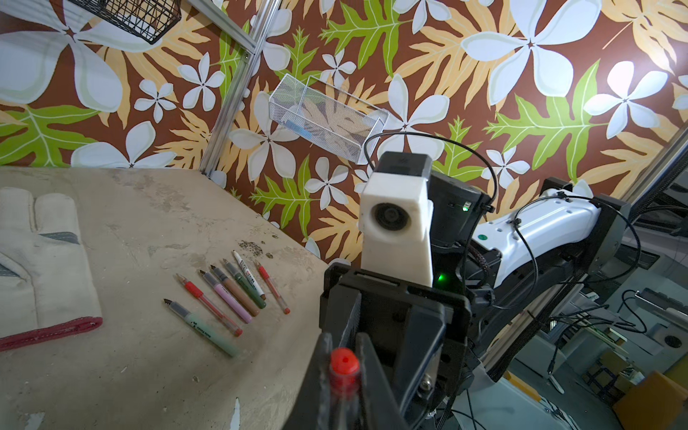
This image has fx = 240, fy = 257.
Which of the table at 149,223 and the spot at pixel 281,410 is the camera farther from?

The table at 149,223, I'd say.

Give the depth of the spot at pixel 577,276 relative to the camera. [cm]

Maybe 34.3cm.

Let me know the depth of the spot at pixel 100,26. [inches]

About 16.5in.

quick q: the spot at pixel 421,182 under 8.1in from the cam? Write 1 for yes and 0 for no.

1

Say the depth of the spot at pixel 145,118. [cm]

Its depth is about 56.2cm.

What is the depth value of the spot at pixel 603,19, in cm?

Maybe 51.4cm.

